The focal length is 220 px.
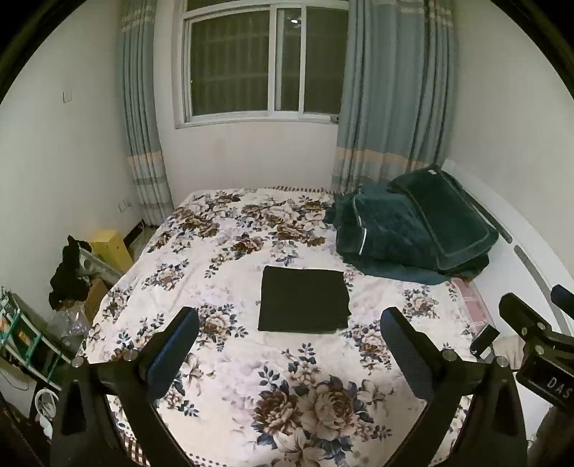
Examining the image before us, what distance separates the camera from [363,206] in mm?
1006

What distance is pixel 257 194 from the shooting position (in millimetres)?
1449

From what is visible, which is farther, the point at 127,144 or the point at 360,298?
the point at 127,144

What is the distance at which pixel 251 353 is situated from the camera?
654 mm

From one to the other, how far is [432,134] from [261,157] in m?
1.346

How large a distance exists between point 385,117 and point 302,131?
0.619m

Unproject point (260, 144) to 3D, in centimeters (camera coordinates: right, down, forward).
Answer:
(-21.3, -76.9, 156.6)

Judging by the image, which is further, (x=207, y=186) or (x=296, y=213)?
(x=207, y=186)

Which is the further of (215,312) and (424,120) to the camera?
(424,120)

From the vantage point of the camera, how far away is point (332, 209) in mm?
1251

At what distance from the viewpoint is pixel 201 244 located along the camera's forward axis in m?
1.060

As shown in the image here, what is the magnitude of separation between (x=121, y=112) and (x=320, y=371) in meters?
2.294

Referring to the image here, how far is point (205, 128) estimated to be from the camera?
1.514 meters

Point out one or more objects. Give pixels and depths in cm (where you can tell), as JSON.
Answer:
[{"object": "window", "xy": [263, 64]}, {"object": "yellow box", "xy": [111, 249], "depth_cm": 128.7}, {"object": "floral bedspread", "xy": [222, 287], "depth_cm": 86.3}]

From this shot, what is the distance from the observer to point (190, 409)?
47.0cm

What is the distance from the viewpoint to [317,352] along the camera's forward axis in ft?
2.174

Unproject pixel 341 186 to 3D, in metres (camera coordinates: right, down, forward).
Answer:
(0.400, -0.441, 1.594)

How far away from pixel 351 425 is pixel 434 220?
0.939 metres
